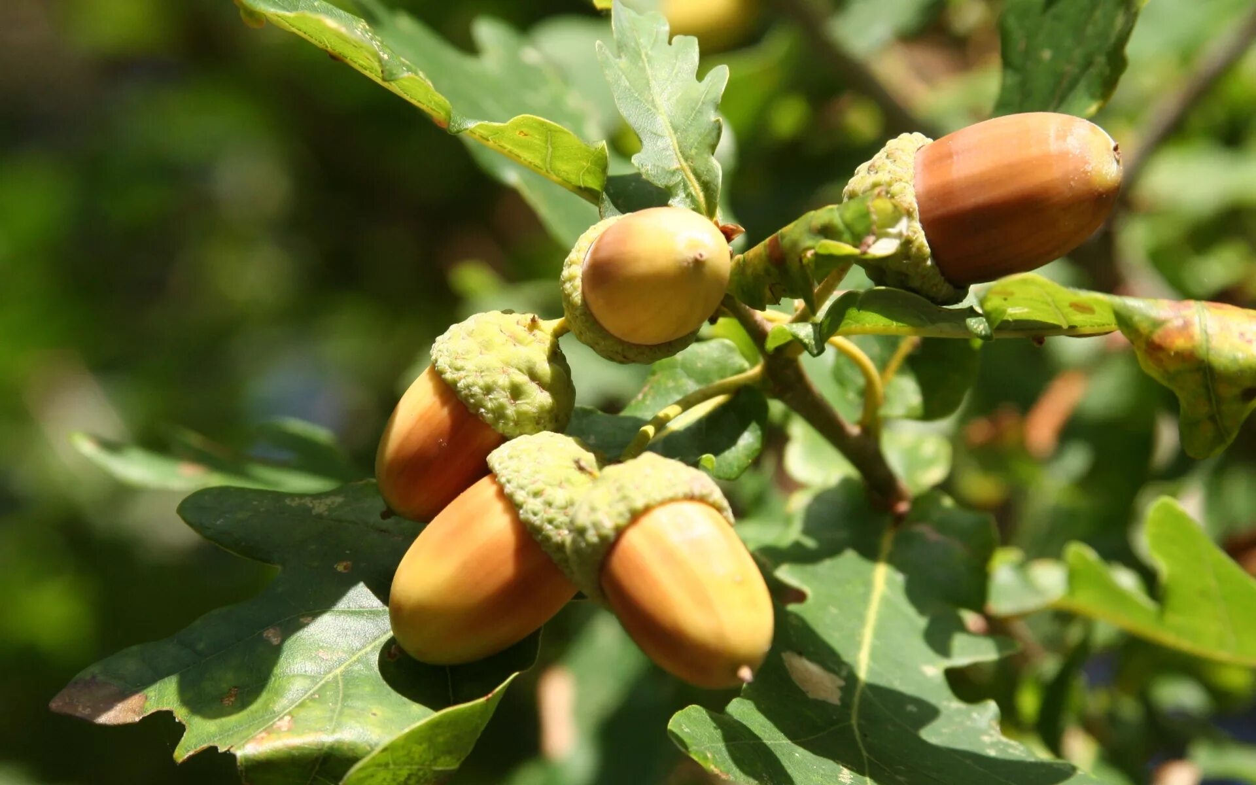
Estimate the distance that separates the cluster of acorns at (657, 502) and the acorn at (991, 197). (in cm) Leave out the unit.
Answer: 4.7
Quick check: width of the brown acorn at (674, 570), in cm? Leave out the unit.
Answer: 1.4
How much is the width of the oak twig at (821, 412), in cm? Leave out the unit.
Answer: 0.3
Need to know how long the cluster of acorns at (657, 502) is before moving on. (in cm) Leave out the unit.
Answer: 8.9
